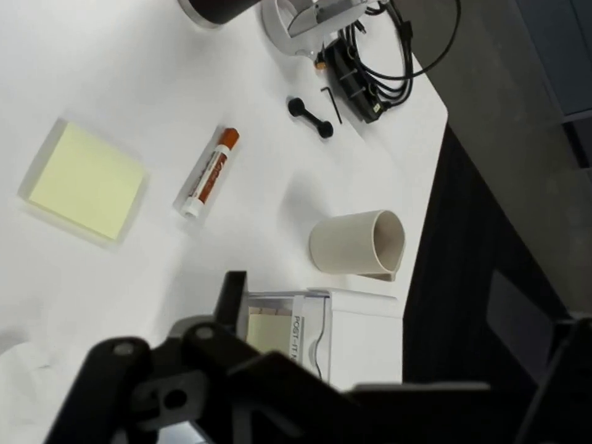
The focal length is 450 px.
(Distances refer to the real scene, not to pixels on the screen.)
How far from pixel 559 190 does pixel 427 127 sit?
12.857 ft

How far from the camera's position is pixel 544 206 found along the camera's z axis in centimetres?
382.5

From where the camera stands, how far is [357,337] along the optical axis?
1.389 feet

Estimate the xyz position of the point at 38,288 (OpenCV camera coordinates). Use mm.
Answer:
(-203, 53, 352)

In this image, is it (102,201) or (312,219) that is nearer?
(102,201)

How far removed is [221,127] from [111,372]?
430mm

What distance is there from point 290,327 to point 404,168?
1.420 ft

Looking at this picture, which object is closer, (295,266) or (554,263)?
(295,266)

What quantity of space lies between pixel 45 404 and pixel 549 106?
475.1 cm

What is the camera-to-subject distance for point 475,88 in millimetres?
3028

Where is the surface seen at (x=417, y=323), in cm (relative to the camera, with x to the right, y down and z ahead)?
(58.2, 48.9, 218.4)

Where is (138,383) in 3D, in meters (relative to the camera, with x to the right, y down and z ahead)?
(-0.035, 0.036, 0.099)

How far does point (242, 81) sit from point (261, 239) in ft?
0.619

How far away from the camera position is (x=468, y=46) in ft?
9.898

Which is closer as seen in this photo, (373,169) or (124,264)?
(124,264)

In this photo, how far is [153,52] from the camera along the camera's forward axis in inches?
17.63

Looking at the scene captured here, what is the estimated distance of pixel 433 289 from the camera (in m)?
2.340

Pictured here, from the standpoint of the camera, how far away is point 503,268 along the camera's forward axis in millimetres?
3040

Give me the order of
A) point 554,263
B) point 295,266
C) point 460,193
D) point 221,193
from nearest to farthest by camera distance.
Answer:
point 221,193
point 295,266
point 460,193
point 554,263

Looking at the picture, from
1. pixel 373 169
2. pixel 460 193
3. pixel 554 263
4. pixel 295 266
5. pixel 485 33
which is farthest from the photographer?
pixel 554 263

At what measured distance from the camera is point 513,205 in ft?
10.890

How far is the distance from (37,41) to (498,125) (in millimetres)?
3370

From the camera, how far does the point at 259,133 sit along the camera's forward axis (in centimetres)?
54.6
